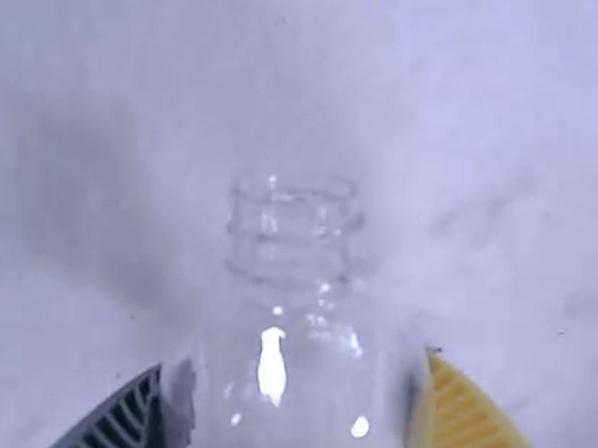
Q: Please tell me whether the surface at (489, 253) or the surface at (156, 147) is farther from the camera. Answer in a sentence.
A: Of the pair the surface at (489, 253) and the surface at (156, 147), the one farther out is the surface at (489, 253).
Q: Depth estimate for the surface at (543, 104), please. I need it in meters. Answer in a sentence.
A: In this image, the depth of the surface at (543, 104) is roughly 0.153 m.
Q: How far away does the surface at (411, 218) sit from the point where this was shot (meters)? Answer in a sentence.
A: Relative to the camera, the surface at (411, 218) sits at a depth of 0.149 m.
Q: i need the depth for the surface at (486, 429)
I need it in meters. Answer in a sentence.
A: The surface at (486, 429) appears at a camera distance of 0.117 m.
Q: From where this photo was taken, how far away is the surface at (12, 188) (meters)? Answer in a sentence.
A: Judging by eye, the surface at (12, 188) is 0.128 m from the camera.
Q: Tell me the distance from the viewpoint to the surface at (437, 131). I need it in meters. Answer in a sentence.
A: Seen from the camera, the surface at (437, 131) lies at a depth of 0.148 m.
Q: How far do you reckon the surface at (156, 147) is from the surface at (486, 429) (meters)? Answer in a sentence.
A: Measured in 3D, the distance from the surface at (156, 147) to the surface at (486, 429) is 0.083 m.
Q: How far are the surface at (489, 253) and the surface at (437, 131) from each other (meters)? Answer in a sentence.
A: As the crow flies, the surface at (489, 253) to the surface at (437, 131) is 0.031 m.
